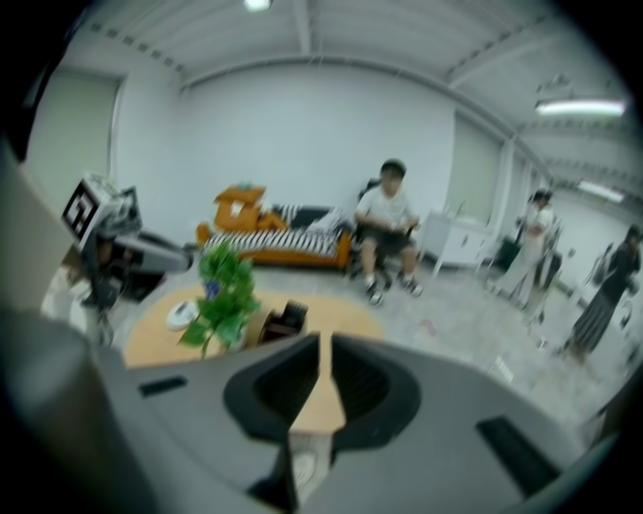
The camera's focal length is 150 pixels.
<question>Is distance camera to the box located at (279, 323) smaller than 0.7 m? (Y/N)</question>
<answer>Y</answer>
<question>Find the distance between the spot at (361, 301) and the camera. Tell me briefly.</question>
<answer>The spot at (361, 301) sits about 1.30 m away.</answer>
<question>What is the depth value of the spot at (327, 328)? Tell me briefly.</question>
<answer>Roughly 0.50 m from the viewpoint.</answer>
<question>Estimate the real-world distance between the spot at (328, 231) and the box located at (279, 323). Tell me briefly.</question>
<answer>My estimate is 1.42 m.</answer>
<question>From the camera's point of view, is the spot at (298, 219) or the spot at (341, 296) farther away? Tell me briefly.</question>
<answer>The spot at (298, 219) lies farther out.</answer>
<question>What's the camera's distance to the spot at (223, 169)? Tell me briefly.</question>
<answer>It's about 1.69 m away.</answer>
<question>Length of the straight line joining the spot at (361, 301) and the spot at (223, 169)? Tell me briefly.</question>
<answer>I'd say 2.37 m.</answer>
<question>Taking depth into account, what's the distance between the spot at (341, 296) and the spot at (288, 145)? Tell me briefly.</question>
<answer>roughly 1.87 m</answer>
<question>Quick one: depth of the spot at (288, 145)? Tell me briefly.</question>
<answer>Roughly 1.61 m.</answer>
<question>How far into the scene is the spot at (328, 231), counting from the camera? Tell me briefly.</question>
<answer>Maybe 1.71 m.</answer>
